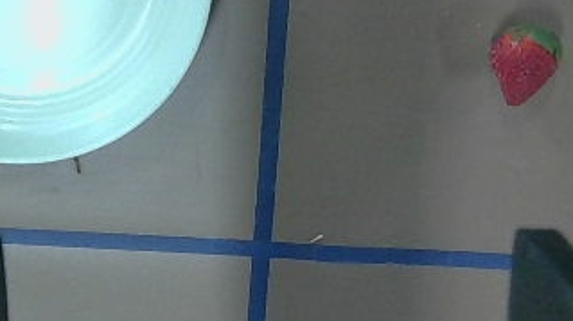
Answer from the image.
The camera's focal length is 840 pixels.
A gripper closing on the plump red strawberry near (527, 52) needs an opening of about 3.6 cm.
The plump red strawberry near (527, 52) is at a depth of 39.6 cm.
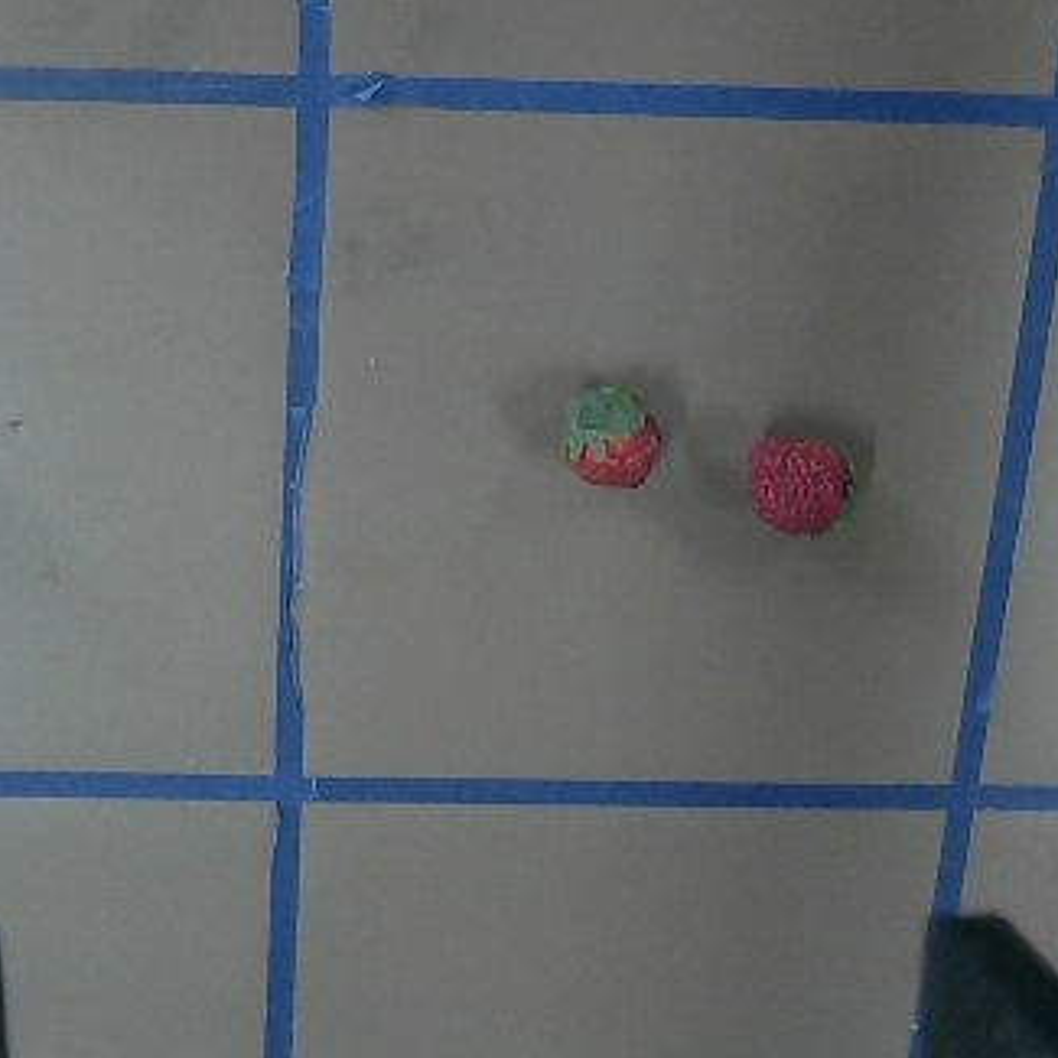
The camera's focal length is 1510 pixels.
The plump red strawberry near (802, 476) is at a depth of 47.6 cm.
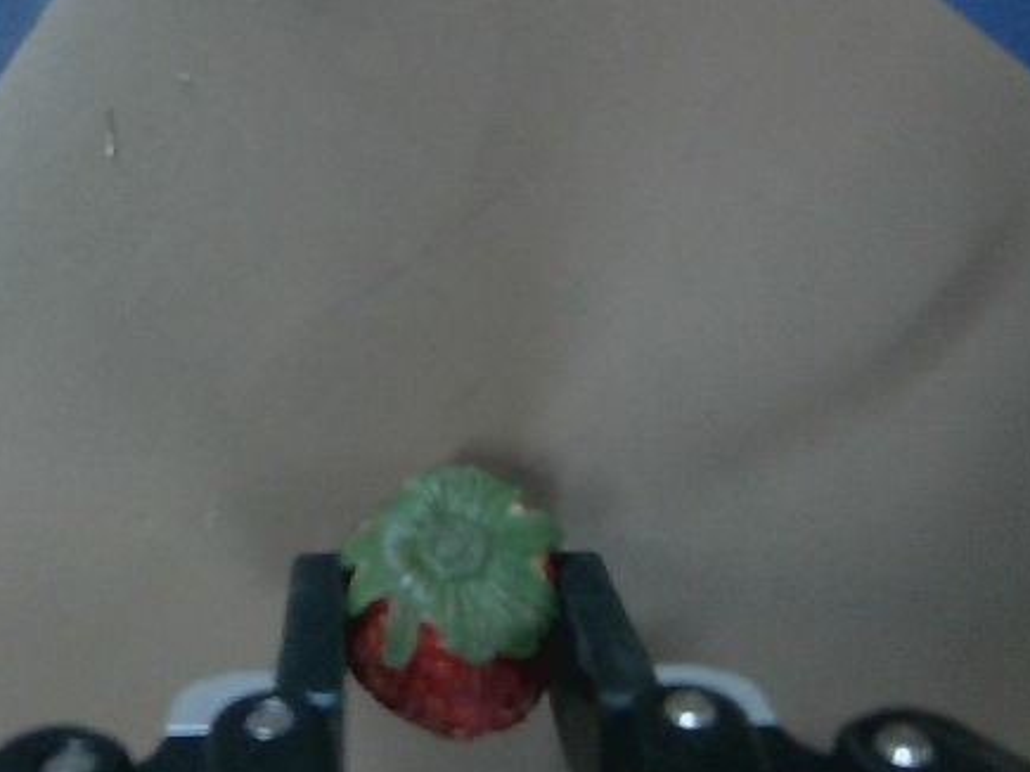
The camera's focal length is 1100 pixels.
The plump red strawberry near (451, 574) is at a depth of 14.2 cm.
